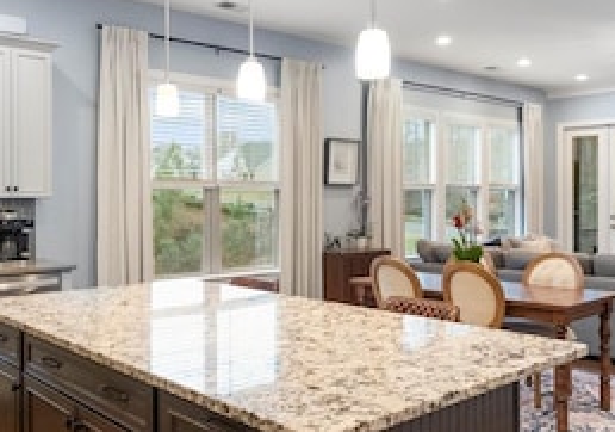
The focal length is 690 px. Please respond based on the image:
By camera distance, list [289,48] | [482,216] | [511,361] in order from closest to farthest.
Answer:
[511,361] → [289,48] → [482,216]

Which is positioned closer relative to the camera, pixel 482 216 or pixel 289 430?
pixel 289 430

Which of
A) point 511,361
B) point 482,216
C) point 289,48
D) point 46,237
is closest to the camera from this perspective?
point 511,361

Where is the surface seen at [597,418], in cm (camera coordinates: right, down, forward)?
(165, 117, 415)

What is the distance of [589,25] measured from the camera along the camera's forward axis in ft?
20.9

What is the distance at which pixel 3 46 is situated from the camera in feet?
13.9

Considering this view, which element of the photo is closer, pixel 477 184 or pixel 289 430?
pixel 289 430

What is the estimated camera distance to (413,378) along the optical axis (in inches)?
66.6

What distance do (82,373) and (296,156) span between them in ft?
14.7

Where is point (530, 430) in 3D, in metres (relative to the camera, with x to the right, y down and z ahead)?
(1.21, 1.18, 3.93)

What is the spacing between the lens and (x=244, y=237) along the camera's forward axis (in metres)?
6.12

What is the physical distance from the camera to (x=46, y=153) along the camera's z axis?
4460 mm

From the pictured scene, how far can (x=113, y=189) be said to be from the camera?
4945 mm

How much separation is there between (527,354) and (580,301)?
7.63ft

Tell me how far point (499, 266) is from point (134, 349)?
431 centimetres

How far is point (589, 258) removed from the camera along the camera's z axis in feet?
18.1

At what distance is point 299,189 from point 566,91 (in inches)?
213

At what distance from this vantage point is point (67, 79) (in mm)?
4793

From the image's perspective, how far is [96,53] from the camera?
4.96 m

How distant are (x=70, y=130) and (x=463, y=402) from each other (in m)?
3.90

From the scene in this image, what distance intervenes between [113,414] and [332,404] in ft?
2.46

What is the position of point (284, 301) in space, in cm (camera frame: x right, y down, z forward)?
(-11, 36, 288)

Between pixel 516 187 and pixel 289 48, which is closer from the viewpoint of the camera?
pixel 289 48
